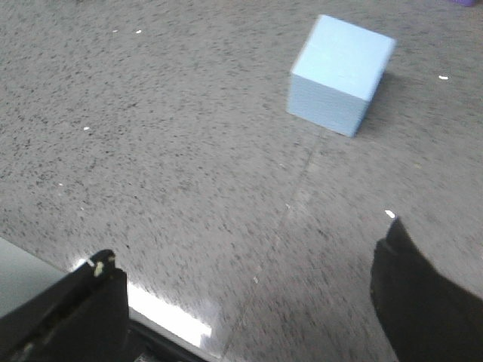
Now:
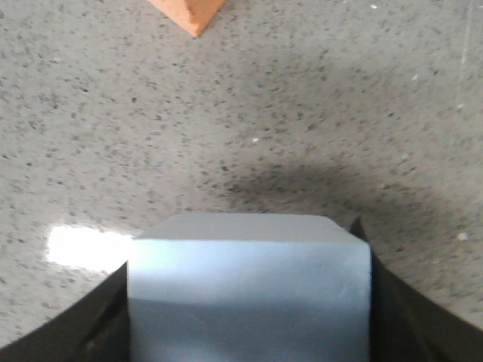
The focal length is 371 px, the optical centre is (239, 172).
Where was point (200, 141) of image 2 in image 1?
[219, 28]
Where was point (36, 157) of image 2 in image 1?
[135, 17]
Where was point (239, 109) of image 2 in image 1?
[245, 18]
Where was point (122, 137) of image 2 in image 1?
[180, 18]
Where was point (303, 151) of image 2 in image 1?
[273, 44]
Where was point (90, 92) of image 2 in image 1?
out of view
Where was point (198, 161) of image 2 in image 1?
[215, 36]
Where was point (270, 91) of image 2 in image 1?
[264, 14]
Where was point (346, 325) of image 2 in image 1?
moved
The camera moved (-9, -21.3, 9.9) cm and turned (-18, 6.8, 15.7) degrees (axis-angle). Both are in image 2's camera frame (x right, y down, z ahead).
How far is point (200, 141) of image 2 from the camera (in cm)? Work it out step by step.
Same point in image 1: (219, 28)
Lens distortion: small
Corrected for the turn = (219, 28) rotated by (18, -6.8, -15.7) degrees = (100, -113)
Parallax in y = -113 - 141 = -254 px
Pixels from centre = -113 - 172 = -285 px
Depth = (focal length × move down - pixels from centre × move ahead) / parallax = (371 × (-21.3) - (-285) × 9.9) / (-254) = (-7902.3 - (-2821.5)) / (-254) = -5080.8 / (-254) = 20.0 cm
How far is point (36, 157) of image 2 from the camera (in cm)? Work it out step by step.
Same point in image 1: (135, 17)
Lens distortion: small
Corrected for the turn = (135, 17) rotated by (18, -6.8, -15.7) degrees = (-9, -105)
Parallax in y = -105 - 157 = -262 px
Pixels from centre = -105 - 172 = -277 px
Depth = (focal length × move down - pixels from centre × move ahead) / parallax = (371 × (-21.3) - (-277) × 9.9) / (-262) = (-7902.3 - (-2742.3)) / (-262) = -5160 / (-262) = 19.7 cm
